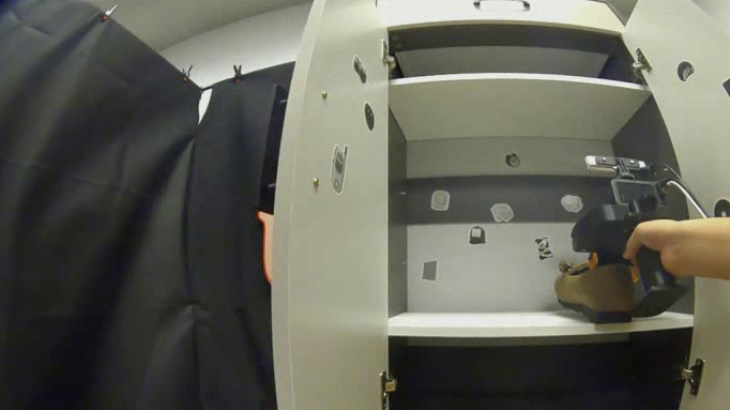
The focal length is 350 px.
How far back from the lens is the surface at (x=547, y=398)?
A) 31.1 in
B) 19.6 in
B

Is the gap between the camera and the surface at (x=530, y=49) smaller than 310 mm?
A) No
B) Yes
A

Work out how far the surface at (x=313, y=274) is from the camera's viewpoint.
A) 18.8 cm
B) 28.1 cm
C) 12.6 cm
B

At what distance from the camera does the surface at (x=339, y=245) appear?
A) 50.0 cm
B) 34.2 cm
B

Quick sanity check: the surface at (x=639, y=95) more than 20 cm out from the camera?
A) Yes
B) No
A

